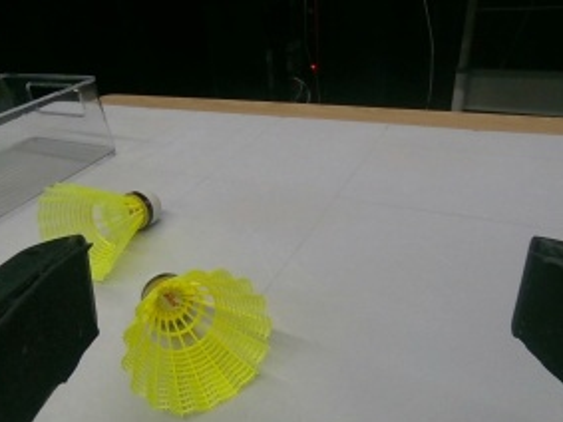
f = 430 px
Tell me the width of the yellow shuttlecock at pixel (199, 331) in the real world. 6.1 cm.
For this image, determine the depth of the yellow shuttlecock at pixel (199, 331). 21.5 cm.
